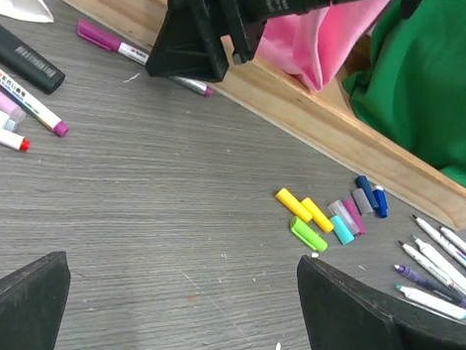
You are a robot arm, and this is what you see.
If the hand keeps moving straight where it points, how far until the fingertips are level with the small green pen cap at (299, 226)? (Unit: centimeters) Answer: 14.5
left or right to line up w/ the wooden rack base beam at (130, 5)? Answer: left
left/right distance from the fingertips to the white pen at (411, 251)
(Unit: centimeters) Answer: right: 25.9
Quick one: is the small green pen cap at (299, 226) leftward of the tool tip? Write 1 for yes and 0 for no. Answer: 0
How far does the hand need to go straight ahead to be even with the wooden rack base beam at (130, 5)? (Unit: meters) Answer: 0.293
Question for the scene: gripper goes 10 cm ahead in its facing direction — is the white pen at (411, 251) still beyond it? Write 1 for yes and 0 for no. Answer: 1
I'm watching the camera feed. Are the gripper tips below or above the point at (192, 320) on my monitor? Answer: above
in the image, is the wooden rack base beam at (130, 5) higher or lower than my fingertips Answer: higher
